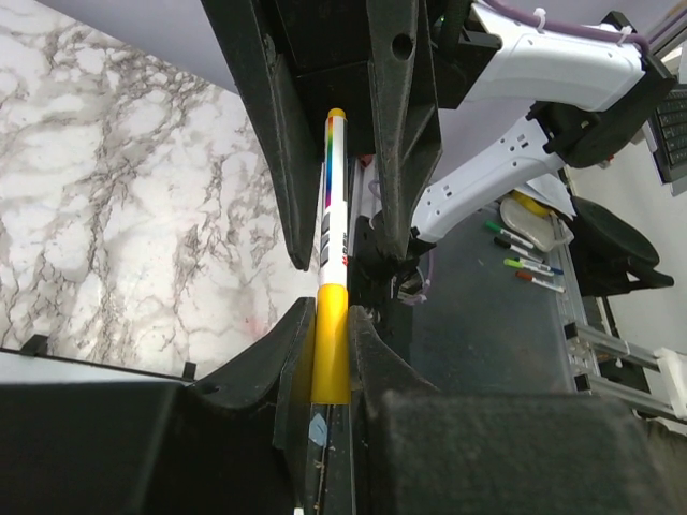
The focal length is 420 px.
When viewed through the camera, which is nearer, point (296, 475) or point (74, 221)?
point (296, 475)

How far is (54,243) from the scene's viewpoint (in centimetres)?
49.0

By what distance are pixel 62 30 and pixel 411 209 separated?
0.730 m

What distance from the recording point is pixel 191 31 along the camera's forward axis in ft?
2.285

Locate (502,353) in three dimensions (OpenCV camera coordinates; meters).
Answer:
(0.281, 0.163, 0.753)

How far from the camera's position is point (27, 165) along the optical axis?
518 mm

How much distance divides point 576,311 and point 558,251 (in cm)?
15.3

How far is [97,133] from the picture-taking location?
0.585m

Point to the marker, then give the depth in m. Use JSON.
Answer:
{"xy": [331, 193], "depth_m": 0.171}

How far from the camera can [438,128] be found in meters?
0.206

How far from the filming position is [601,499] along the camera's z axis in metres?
0.030

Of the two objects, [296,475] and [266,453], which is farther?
[296,475]

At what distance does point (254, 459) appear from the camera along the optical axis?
56mm

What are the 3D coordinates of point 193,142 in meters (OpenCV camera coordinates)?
(-0.239, -0.189, 0.656)

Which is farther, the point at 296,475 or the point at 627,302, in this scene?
the point at 627,302

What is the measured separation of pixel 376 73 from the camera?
161mm

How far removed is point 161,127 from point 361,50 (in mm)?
554

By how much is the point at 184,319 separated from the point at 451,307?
1.473ft
